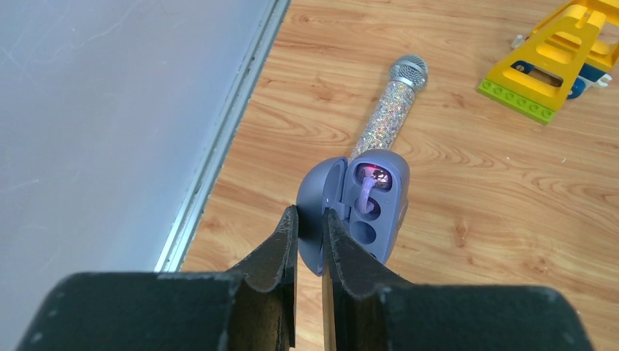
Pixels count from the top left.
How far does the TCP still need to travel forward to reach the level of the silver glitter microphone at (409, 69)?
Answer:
27.8 cm in the pointing direction.
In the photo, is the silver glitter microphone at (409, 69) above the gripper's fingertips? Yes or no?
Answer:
Yes.
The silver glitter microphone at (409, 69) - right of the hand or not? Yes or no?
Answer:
yes
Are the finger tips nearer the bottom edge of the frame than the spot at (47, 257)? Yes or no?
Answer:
No.
